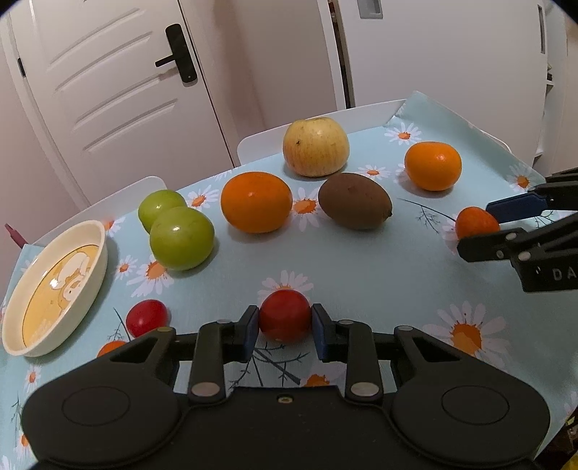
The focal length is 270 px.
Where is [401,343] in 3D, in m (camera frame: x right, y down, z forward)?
(0.041, 0.033, 0.084)

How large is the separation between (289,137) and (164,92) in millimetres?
975

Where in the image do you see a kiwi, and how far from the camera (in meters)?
[354,206], 0.198 meters

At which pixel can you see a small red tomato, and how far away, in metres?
(285, 320), 0.140 metres

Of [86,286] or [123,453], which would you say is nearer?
[123,453]

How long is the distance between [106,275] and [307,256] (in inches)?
8.64

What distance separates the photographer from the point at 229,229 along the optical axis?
0.255 m

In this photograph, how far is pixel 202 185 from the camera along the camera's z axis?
32.7 centimetres

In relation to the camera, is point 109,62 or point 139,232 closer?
point 139,232

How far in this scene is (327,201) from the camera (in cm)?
21.3

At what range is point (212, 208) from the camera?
0.943 feet

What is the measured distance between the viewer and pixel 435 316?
150 mm

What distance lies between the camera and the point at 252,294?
0.194m

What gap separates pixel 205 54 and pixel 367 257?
3.620 ft

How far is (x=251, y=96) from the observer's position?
3.392 ft

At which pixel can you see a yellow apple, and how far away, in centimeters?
(316,146), 25.4 centimeters

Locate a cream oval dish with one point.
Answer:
[54,289]

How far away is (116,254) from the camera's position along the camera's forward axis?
272 millimetres

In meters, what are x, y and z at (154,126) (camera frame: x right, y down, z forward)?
(-0.570, -0.538, 0.983)

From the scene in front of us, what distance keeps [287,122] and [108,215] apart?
599 millimetres

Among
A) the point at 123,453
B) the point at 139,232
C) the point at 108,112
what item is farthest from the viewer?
the point at 108,112
